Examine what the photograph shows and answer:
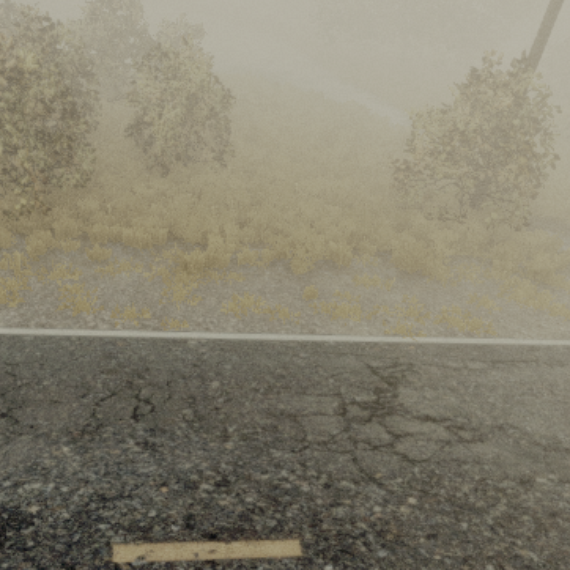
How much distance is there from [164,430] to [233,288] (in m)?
3.98

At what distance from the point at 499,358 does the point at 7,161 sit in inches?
394

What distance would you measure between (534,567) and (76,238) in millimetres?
9199

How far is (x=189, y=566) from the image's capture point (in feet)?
13.7

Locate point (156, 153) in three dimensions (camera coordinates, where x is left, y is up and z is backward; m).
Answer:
(3.41, 3.35, -13.44)

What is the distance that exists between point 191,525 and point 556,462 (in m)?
4.50

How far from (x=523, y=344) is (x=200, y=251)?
5.76 m

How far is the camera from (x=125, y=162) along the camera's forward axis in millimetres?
13202

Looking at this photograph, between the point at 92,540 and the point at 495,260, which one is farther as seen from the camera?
the point at 495,260

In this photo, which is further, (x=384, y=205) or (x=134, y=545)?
(x=384, y=205)

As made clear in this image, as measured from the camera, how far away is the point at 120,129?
1648 centimetres

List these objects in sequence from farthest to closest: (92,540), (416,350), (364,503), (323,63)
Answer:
(323,63) > (416,350) > (364,503) > (92,540)

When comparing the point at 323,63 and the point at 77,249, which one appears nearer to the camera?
the point at 77,249

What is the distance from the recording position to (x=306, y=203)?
11912 mm

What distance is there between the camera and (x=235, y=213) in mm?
11606

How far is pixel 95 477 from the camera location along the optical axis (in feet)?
15.7

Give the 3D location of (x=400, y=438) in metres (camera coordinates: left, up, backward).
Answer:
(-1.39, -1.90, -6.17)

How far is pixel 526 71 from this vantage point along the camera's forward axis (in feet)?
39.8

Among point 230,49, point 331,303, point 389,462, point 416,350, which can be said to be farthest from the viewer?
point 230,49

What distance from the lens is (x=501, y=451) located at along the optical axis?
6302 millimetres
